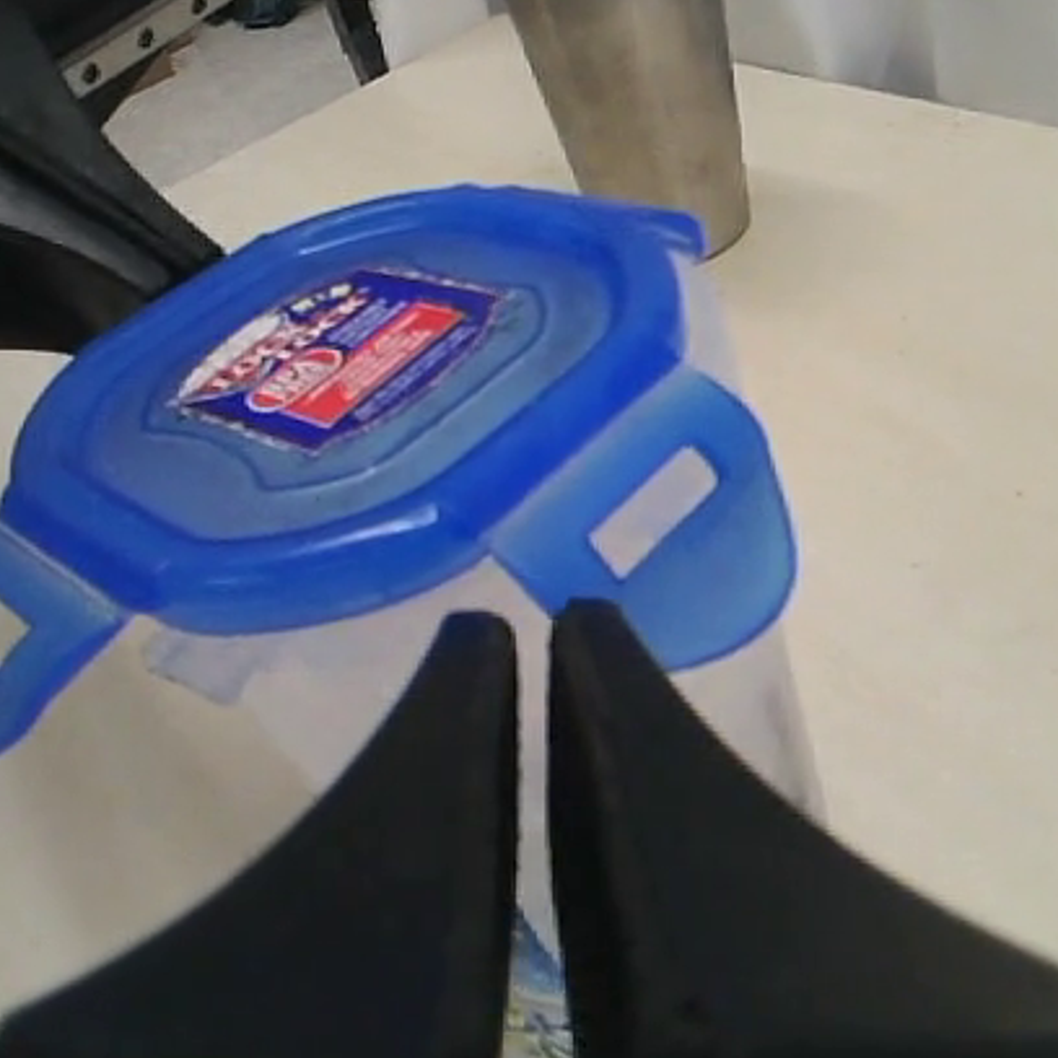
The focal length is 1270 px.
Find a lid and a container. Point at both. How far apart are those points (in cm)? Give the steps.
Lid: at (289, 447), depth ≈ 14.0 cm
Container: at (434, 403), depth ≈ 13.9 cm
Difference across the image ≈ 1.7 cm
Depth difference = 14.0 - 13.9 = 0.1 cm
Total distance = sqrt(difference across the image^2 + depth difference^2) = sqrt(1.7^2 + 0.1^2) = 1.7 cm
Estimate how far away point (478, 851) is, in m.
0.074
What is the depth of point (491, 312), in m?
0.153
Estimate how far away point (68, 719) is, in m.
0.411
